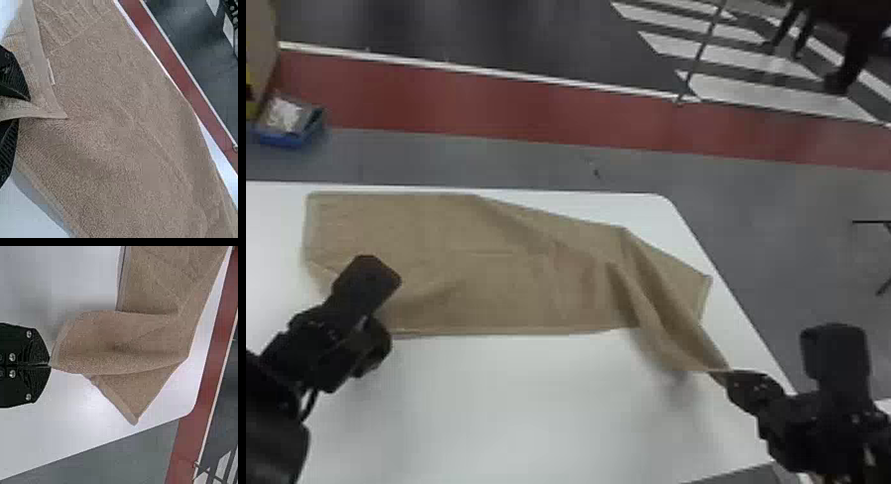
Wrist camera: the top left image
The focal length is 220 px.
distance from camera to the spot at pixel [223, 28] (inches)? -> The camera is 238.5 inches from the spot at pixel [223, 28].
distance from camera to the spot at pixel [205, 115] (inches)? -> The camera is 112.7 inches from the spot at pixel [205, 115].
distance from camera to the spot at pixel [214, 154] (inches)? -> The camera is 18.9 inches from the spot at pixel [214, 154].
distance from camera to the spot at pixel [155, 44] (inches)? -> The camera is 97.7 inches from the spot at pixel [155, 44].
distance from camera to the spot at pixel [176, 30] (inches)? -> The camera is 125.3 inches from the spot at pixel [176, 30].
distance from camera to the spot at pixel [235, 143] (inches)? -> The camera is 131.8 inches from the spot at pixel [235, 143].
